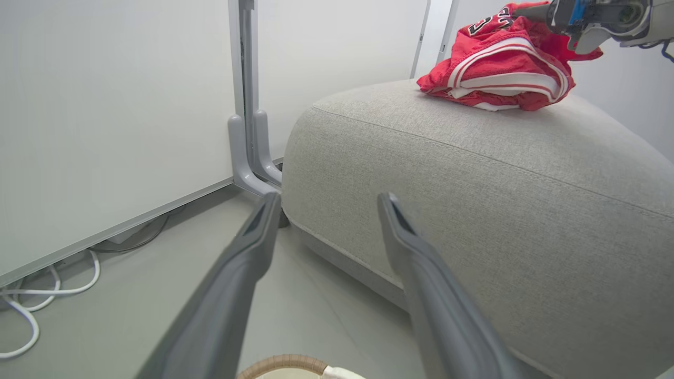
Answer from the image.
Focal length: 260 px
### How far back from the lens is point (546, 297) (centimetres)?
Roughly 25.9 cm.

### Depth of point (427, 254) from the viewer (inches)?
Roughly 2.8 in.

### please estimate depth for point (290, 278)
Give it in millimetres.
Roughly 512 mm.

